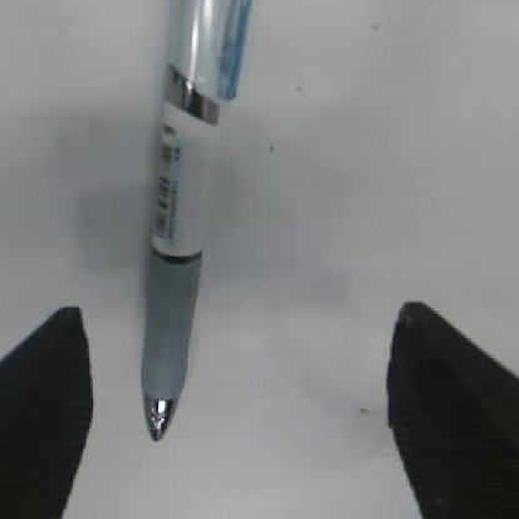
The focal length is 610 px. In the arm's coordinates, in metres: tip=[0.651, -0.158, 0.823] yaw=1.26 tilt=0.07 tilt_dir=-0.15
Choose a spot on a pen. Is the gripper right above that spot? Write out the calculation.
Pen: pixel (180, 205)
Spot straight below the gripper: (232, 231)
Error right in the image: about -0.012 m
Error up in the image: about 0.013 m
Image right, in the arm's axes = (cos(yaw), sin(yaw)) = (cos(1.26), sin(1.26)) = (0.306, 0.952)
Image up, in the arm's axes = (-sin(yaw), cos(yaw)) = (-0.952, 0.306)
Move = error right * image right + error up * image up = -0.012 * (0.306, 0.952) + 0.013 * (-0.952, 0.306) = (-0.016, -0.007) m
New position = tip + move = (0.651, -0.158) + (-0.016, -0.007) = (0.635, -0.165) m
Length of the move = sqrt((-0.016)^2 + (-0.007)^2) = 0.017 m
Lined up (within 0.02 m)? 0.017 < 0.02, so yes
